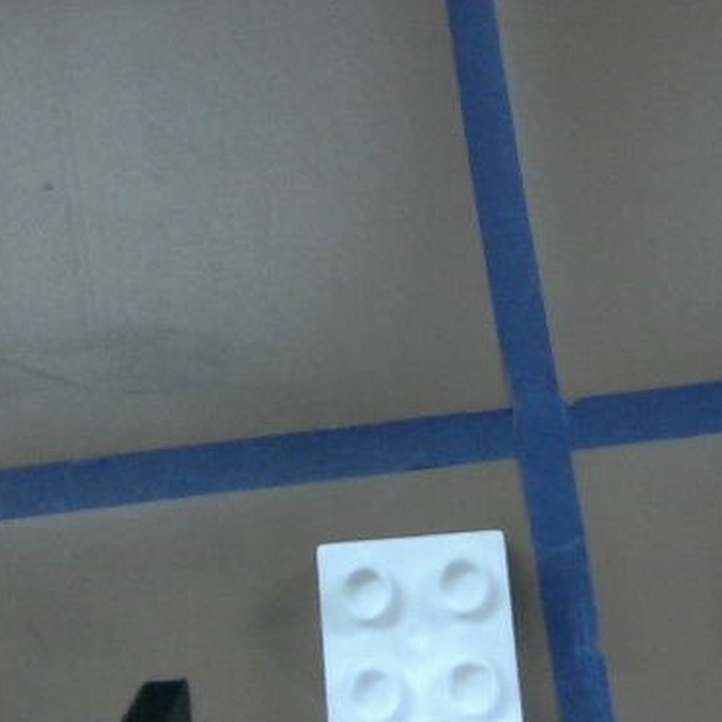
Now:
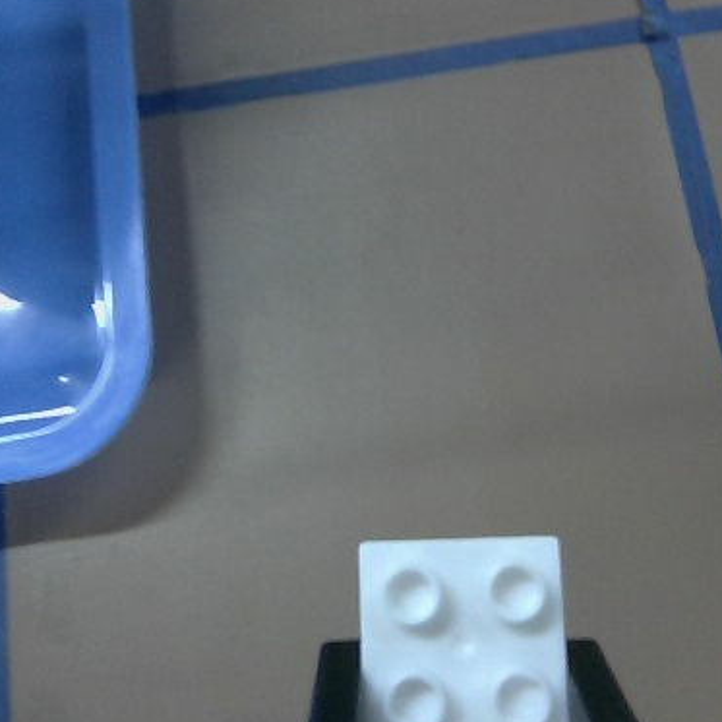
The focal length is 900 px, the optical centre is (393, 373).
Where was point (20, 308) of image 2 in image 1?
out of view
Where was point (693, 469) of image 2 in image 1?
[374, 8]
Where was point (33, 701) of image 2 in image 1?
out of view
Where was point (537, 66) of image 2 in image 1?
out of view
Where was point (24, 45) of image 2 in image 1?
out of view
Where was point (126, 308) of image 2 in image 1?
out of view
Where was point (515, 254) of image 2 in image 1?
out of view
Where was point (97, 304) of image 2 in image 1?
out of view
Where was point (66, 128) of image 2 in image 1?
out of view
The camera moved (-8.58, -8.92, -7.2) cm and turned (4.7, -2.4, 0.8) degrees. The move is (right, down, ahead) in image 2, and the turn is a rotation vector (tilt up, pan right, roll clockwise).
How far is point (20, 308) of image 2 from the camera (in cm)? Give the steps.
Same point in image 1: out of view, so can't triangulate
Depth by eye ≈ 30.0 cm
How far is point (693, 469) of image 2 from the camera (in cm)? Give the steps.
Same point in image 1: (374, 8)
Lens distortion: small
With the camera's turn undone = (374, 8) rotated by (-4.7, 2.4, -0.8) degrees = (407, 91)
Shift in y = 91 − 469 = -378 px
Pixels from centre = 91 − 373 = -282 px
Depth = (focal length × move down − pixels from centre × move ahead) ÷ shift = (900 × (-8.92) − (-282) × (-7.2)) ÷ (-378) = (-8028 − 2030.4) ÷ (-378) = -10058.4 ÷ (-378) = 26.6 cm
